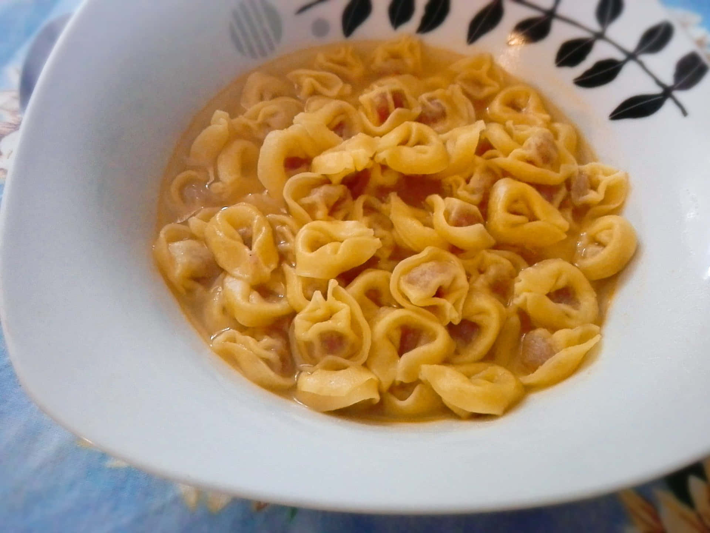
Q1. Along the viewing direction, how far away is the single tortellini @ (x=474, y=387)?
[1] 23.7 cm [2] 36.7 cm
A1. 1

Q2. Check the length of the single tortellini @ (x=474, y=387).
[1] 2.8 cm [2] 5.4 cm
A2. 1

